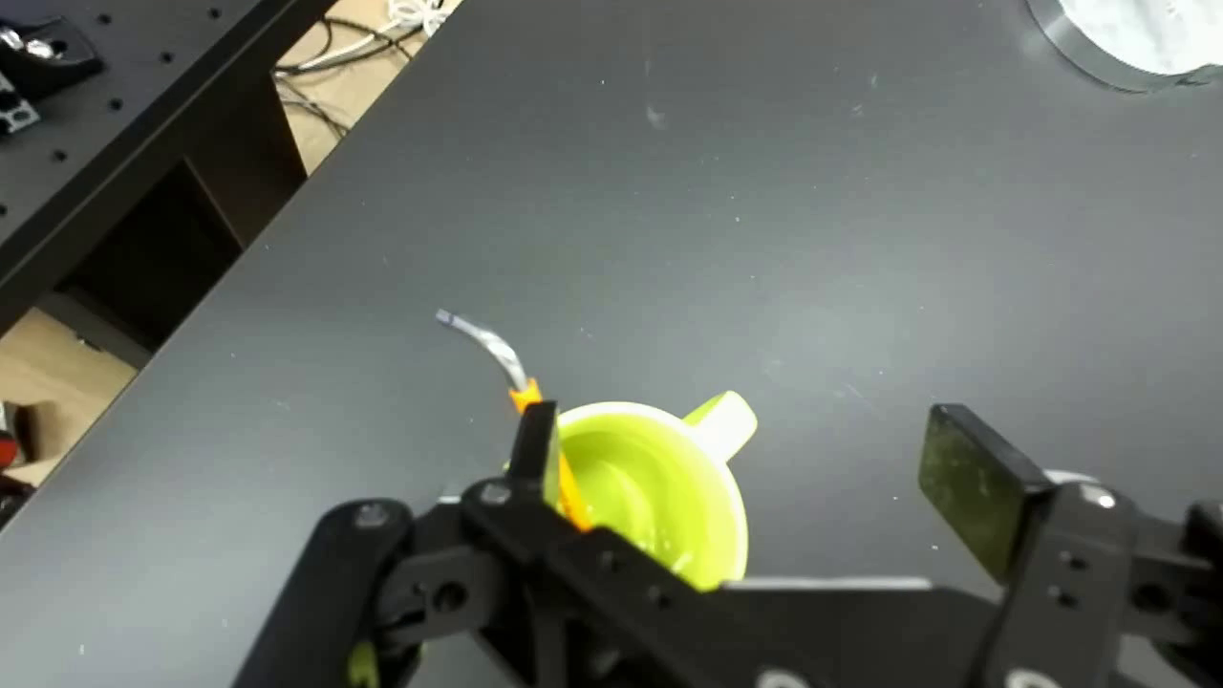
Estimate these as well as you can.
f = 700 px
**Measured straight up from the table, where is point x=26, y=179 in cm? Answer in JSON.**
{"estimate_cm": 2.9}

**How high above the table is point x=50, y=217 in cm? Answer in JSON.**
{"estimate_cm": 2.3}

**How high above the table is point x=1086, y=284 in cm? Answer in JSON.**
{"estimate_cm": 0.0}

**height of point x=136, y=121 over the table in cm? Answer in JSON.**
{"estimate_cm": 2.7}

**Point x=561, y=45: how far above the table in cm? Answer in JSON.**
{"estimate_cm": 0.0}

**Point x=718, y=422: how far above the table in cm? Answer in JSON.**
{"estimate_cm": 4.3}

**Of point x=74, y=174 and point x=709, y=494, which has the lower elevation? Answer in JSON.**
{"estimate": "point x=74, y=174"}

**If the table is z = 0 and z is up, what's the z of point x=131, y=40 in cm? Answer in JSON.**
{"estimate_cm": 2.9}

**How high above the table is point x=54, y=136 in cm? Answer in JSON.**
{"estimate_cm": 2.9}

